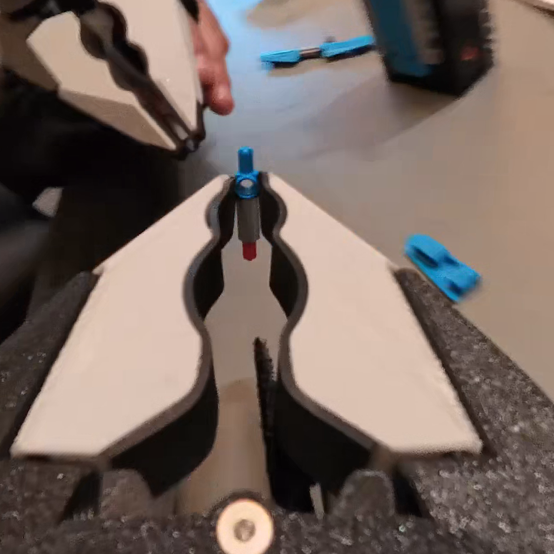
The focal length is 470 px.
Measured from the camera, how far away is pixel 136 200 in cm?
30.5

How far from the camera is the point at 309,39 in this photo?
367 millimetres

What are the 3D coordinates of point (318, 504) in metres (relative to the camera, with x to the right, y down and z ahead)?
(0.014, 0.078, 0.178)

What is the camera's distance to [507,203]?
213mm

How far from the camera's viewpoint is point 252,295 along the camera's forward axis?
243mm

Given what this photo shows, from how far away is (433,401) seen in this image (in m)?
0.073

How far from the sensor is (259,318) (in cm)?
23.3

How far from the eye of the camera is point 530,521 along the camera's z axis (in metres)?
0.061

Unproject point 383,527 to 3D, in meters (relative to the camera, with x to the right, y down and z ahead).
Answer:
(0.011, 0.027, 0.056)

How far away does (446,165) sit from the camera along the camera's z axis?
23.8cm

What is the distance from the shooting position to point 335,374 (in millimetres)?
77
